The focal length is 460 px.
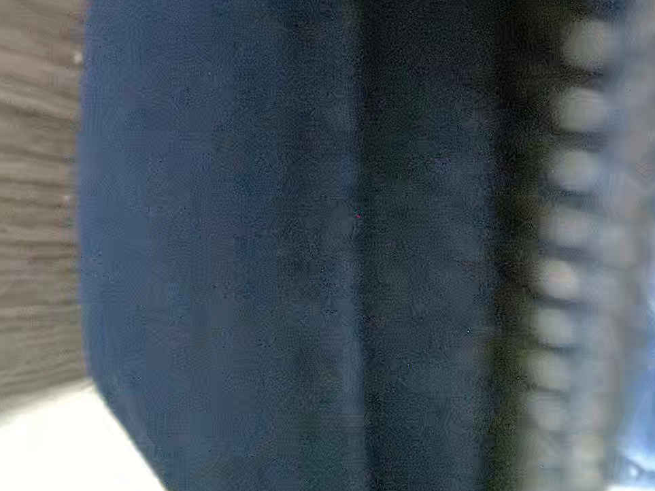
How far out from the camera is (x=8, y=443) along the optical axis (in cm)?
8.2

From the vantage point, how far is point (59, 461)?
3.64 inches

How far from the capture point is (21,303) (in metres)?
0.07

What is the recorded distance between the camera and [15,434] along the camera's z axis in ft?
0.27

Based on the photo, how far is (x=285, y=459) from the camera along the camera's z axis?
0.07 metres

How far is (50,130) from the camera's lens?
6.3cm

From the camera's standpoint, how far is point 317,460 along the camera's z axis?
67 millimetres

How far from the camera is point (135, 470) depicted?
11.1 centimetres

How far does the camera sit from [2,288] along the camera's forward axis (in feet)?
0.23

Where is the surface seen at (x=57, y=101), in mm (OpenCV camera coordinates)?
(-40, -20, 62)
